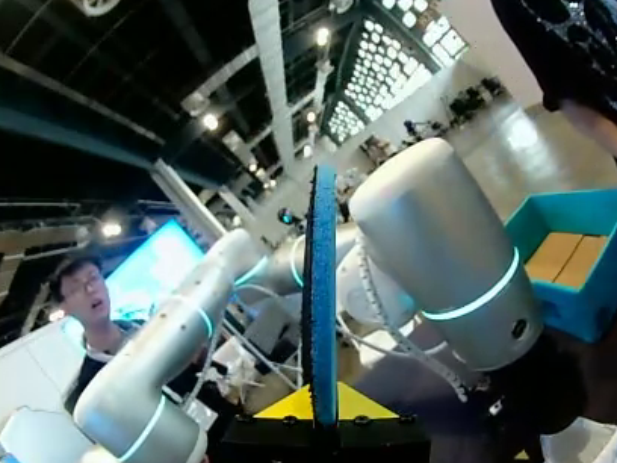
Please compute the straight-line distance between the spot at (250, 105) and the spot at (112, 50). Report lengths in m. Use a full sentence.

In the real scene, the spot at (250, 105) and the spot at (112, 50) are separated by 4.25 meters, point to point.

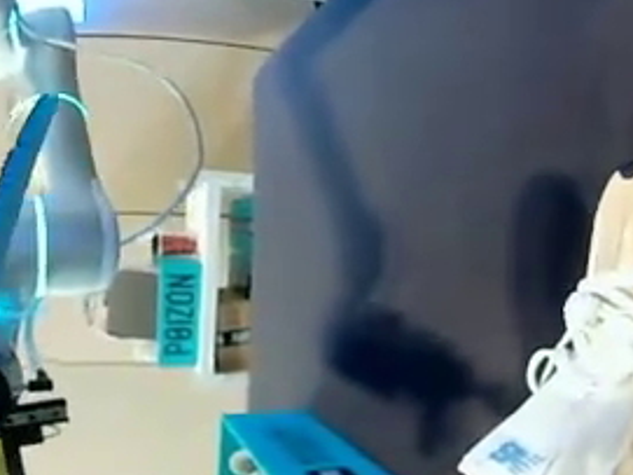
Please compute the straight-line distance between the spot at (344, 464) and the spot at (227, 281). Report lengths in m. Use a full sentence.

In the real scene, the spot at (344, 464) and the spot at (227, 281) are separated by 1.57 meters, point to point.

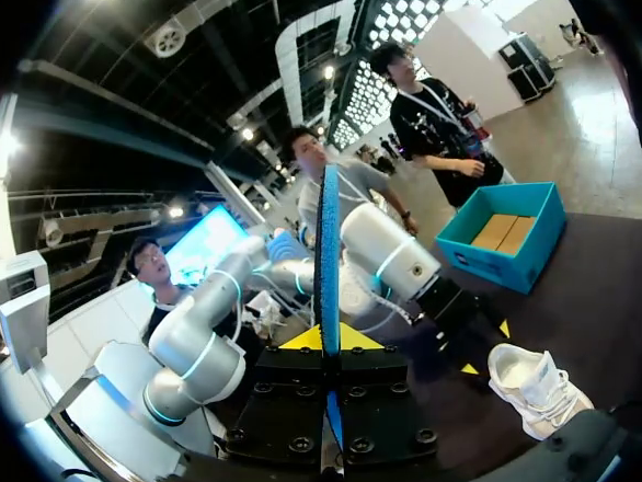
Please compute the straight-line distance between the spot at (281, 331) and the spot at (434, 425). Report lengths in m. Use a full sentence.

In the real scene, the spot at (281, 331) and the spot at (434, 425) are separated by 3.99 meters, point to point.

